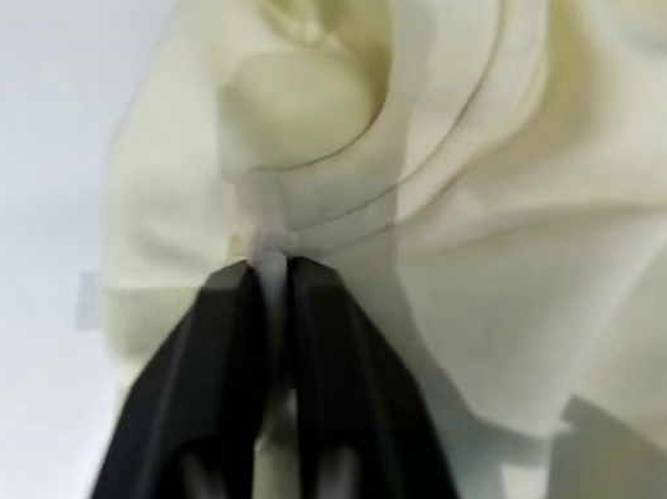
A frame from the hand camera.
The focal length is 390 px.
1. How far is the neckline at column 274, row 253 from where the picture was taken?
Options: 0.092 metres | 0.155 metres
0.092 metres
2. what is distance of the spot at column 192, row 10 to the camera
Options: 0.099 metres | 0.154 metres
0.099 metres
3. Give me the direct distance from the neckline at column 274, row 253 to the spot at column 214, row 300.
0.024 metres
